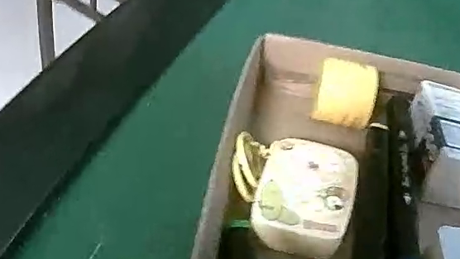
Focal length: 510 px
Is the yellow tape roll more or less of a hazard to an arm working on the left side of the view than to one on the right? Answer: less
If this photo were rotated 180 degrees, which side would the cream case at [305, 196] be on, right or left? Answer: left
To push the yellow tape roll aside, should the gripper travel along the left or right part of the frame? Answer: right
